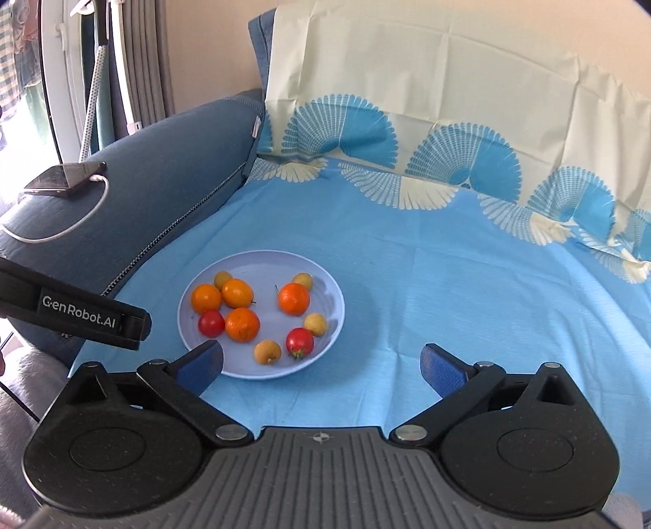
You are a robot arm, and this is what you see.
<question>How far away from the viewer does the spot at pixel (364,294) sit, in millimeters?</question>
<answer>Close to 400 millimeters.</answer>
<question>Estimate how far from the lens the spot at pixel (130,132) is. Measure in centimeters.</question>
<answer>Estimated at 67.8 centimeters.</answer>
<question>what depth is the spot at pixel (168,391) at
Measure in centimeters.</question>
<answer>That's 7.1 centimeters.</answer>
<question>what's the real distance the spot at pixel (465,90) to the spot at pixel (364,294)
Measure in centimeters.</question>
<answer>They're about 48.7 centimeters apart.</answer>
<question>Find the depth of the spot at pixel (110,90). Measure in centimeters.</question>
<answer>About 59.4 centimeters from the camera.</answer>
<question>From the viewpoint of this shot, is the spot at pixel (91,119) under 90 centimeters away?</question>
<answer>Yep</answer>
